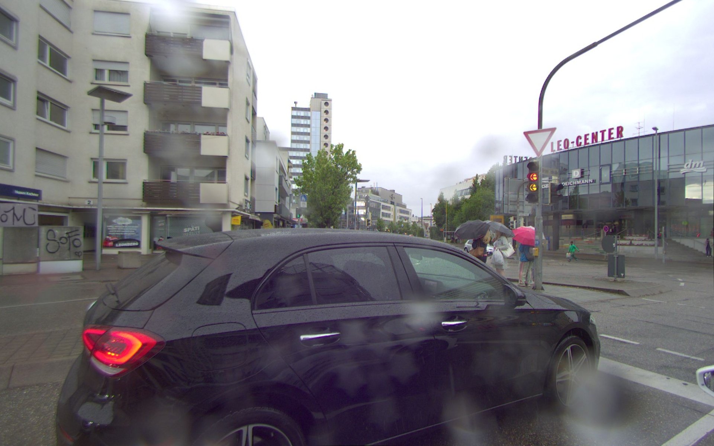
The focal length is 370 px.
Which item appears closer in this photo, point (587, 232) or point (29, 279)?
point (29, 279)

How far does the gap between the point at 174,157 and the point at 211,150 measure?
3.29 meters

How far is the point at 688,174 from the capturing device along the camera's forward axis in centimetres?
3464

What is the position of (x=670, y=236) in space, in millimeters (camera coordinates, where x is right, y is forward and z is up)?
(33433, 39394, -1111)

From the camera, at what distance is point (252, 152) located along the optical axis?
31847mm

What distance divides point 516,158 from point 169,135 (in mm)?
19408

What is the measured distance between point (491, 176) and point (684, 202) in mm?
39065

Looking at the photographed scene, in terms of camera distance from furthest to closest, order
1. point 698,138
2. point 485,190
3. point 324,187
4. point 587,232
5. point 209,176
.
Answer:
point 485,190 > point 587,232 > point 698,138 > point 324,187 > point 209,176

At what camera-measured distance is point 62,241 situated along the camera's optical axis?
12.2 m

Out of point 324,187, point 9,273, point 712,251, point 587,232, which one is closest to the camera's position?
point 9,273

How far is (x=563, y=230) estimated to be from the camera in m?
47.8

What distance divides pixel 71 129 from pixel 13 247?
1274 centimetres

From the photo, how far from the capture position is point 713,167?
33.2 meters

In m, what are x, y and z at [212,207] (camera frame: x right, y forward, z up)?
(-8.86, 21.97, 1.04)

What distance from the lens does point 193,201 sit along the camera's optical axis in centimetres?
2191

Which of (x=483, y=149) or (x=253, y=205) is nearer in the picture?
(x=483, y=149)

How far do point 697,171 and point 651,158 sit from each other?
3.73 metres

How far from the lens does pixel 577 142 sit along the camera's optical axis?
9502 millimetres

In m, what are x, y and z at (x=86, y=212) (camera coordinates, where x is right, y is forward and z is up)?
(-16.99, 22.81, 0.80)

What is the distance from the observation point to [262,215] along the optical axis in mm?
32192

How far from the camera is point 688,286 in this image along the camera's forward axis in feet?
38.7

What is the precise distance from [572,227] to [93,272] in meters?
49.9

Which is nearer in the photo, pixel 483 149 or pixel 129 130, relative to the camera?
pixel 483 149
